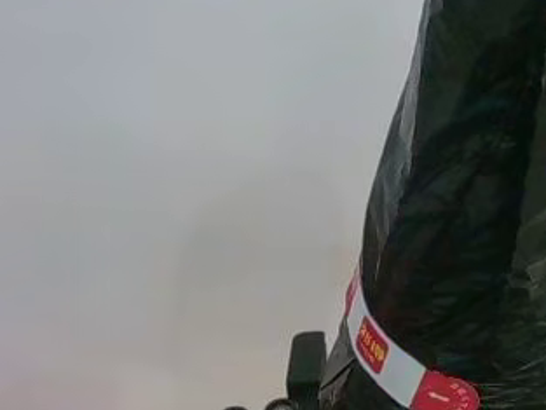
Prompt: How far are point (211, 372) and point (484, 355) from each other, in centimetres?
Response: About 20.4 cm.

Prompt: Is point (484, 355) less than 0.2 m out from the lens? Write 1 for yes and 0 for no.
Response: 1

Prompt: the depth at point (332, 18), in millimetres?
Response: About 202 mm.

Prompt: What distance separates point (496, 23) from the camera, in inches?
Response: About 2.9 in.

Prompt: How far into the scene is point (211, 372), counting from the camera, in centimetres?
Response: About 28.8 cm.

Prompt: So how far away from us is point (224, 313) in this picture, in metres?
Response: About 0.269 m.

